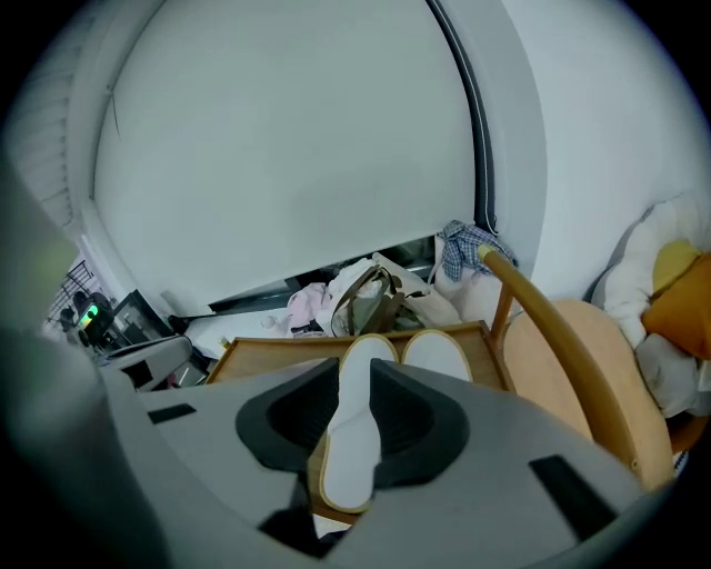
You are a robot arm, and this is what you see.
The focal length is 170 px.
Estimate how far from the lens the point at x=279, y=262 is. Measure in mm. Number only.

722

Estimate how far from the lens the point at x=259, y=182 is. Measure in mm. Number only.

510

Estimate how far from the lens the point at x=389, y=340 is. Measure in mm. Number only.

291

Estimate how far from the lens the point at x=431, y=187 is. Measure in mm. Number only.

510

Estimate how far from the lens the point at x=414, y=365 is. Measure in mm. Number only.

240

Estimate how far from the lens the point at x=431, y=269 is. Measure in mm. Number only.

778

